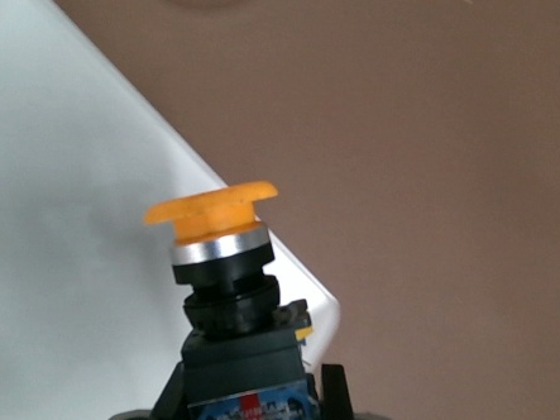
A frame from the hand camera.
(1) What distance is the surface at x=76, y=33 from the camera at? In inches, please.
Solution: I'd say 10.6 in.
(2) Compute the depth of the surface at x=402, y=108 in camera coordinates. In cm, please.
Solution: I'd say 51.2 cm.
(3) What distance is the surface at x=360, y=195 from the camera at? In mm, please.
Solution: It's about 502 mm away.
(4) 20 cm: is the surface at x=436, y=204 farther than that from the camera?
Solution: yes
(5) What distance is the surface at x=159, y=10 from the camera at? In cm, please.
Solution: It's roughly 48.3 cm from the lens.
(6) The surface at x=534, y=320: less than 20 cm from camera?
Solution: no
